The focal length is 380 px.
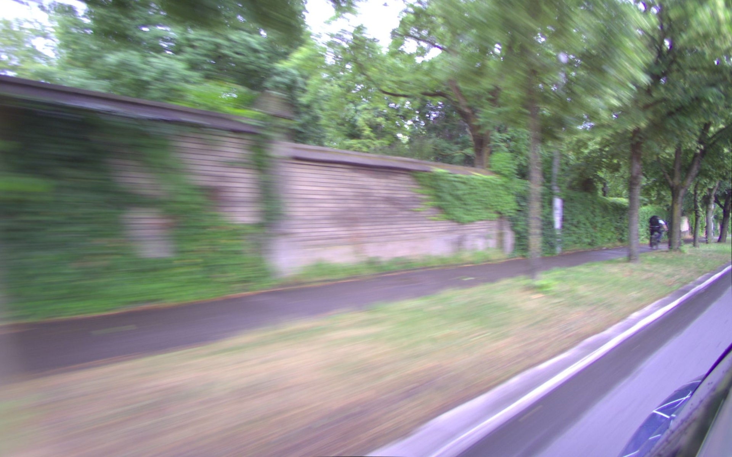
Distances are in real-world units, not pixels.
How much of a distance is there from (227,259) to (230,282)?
344 mm

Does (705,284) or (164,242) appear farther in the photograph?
(705,284)

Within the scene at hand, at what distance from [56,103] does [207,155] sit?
188 cm

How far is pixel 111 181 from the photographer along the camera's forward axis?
197 inches

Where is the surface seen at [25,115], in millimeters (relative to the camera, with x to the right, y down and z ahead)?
(-3823, -1193, 4312)

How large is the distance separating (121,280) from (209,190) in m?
1.79

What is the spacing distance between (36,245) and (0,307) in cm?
73

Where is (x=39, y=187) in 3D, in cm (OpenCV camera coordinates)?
(-379, -41, 446)

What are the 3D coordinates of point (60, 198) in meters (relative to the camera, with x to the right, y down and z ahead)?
(-3.63, -0.30, 4.57)

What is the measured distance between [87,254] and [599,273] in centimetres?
977

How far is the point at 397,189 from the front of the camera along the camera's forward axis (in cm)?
886

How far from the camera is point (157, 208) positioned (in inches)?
211

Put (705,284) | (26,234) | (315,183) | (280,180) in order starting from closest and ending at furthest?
(26,234) < (280,180) < (315,183) < (705,284)

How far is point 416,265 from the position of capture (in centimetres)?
878

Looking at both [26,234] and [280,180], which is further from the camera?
[280,180]

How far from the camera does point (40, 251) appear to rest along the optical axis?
441cm

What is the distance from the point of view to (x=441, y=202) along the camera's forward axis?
9883 mm

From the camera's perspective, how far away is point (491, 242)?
11809 mm

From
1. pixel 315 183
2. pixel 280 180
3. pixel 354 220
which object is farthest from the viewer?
pixel 354 220

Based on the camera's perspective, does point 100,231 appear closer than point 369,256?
Yes

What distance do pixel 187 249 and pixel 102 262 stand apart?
1041 mm

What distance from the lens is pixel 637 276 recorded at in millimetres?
8566

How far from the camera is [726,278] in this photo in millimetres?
10555
